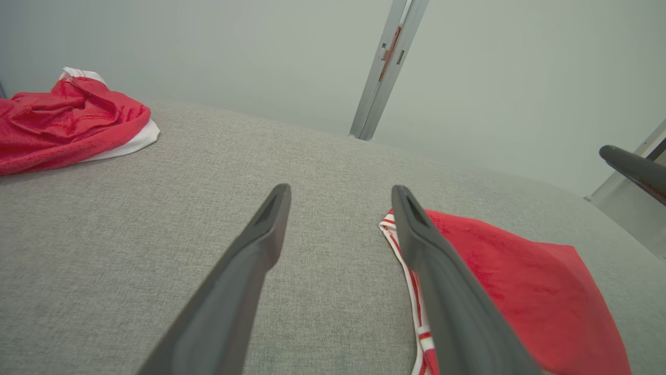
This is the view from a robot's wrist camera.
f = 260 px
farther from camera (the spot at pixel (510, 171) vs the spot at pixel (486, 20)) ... The spot at pixel (510, 171).
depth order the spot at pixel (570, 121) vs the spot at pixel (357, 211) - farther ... The spot at pixel (570, 121).
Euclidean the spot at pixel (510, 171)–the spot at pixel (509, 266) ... 82.0 cm.
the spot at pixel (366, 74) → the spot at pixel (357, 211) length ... 50.5 cm.
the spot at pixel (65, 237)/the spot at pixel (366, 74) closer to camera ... The spot at pixel (65, 237).
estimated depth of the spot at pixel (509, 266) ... 21.9 cm.
